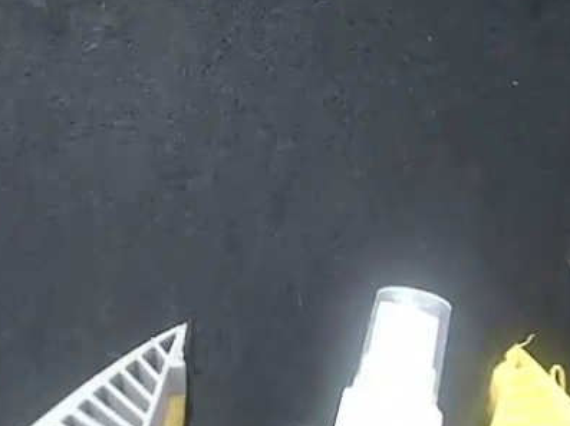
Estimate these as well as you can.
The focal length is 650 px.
the spot at (272, 184) to the spot at (208, 396) dist (centimeters)	5.4
the spot at (564, 55) distance from lens (centimeters)	16.6
the spot at (109, 164) to the spot at (129, 274) dist (centimeters)	3.1
depth reading for the spot at (272, 184) (centimeters)	16.5
distance between the spot at (229, 139) and the spot at (342, 377) (centimeters)	6.7
